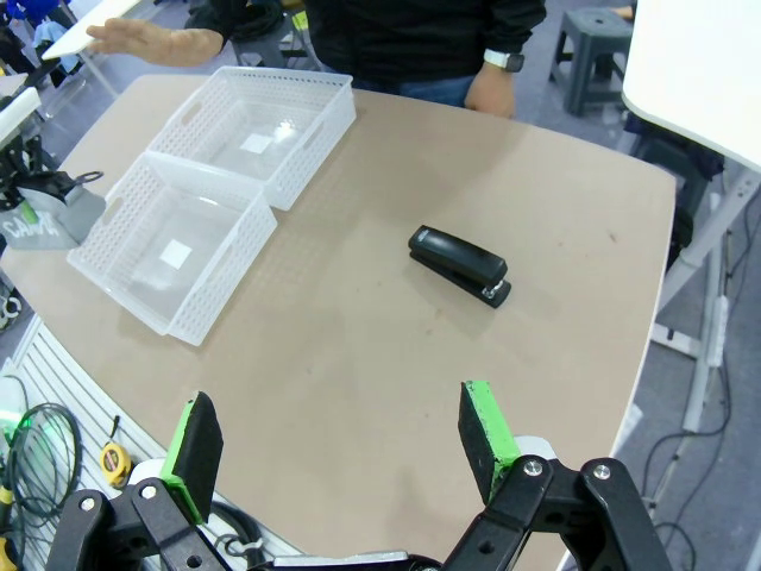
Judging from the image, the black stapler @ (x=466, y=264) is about 11.8 centimeters long.
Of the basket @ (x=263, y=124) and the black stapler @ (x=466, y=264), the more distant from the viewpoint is the basket.
